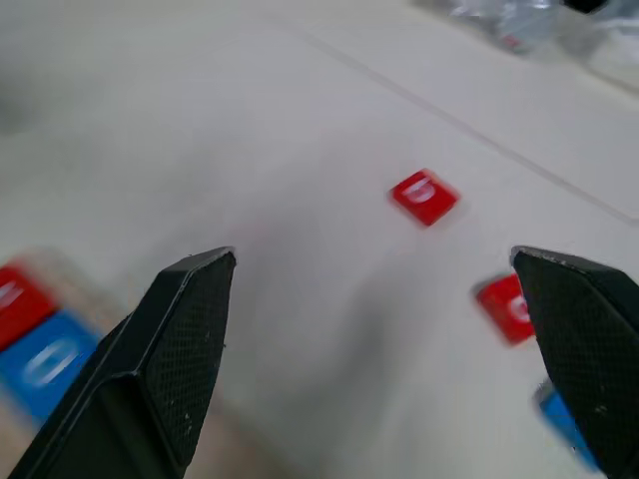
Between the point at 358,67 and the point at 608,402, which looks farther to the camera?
the point at 358,67

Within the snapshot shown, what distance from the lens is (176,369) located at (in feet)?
0.217

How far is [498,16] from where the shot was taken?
1.309 feet

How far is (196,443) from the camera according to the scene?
75 mm

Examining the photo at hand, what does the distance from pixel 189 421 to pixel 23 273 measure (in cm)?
13.5

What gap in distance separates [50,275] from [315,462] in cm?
13.4

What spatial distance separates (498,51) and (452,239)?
28.7cm

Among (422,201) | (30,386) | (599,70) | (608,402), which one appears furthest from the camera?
(599,70)

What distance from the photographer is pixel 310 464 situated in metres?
0.140

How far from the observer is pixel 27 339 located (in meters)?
0.145

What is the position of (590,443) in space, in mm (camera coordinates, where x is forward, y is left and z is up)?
(72, -51, -38)

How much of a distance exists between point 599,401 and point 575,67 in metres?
0.457

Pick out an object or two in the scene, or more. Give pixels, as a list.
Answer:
- blue block (565,424)

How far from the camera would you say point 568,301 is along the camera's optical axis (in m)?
0.078

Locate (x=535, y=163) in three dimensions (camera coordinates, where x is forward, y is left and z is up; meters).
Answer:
(0.295, -0.167, 0.057)

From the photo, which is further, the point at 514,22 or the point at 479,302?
the point at 514,22

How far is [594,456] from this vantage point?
0.234 feet

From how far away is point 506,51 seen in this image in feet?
1.351
